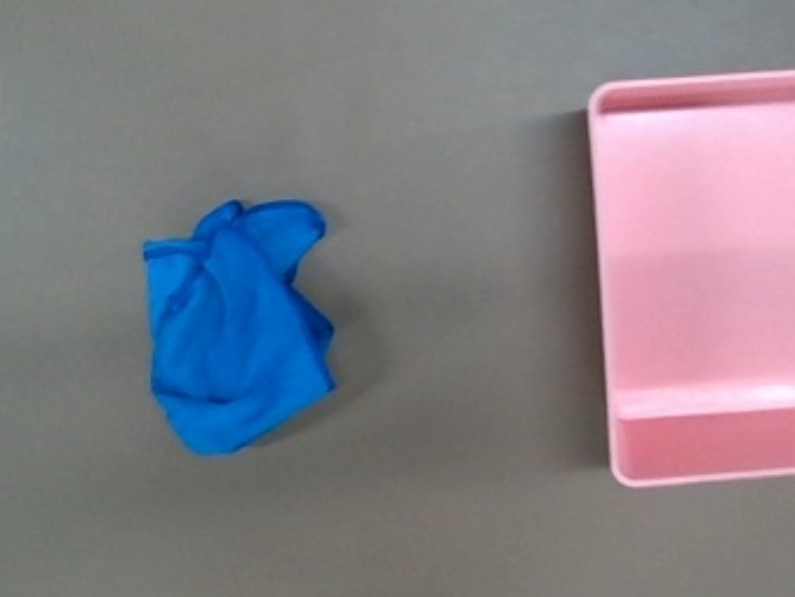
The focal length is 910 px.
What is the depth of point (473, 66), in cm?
60.1
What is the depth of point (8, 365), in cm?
63.9
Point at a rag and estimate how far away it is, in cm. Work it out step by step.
Position in the image: (241, 330)
Edges: (233, 200), (247, 444)
Span in pixels = sqrt((247 - 233)**2 + (444 - 200)**2) = 244 px
Actual span ~ 16.2 cm
Depth = focal length * actual span / span in pixels = 910 * 16.2 / 244 = 60.4 cm
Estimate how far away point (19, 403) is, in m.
0.644
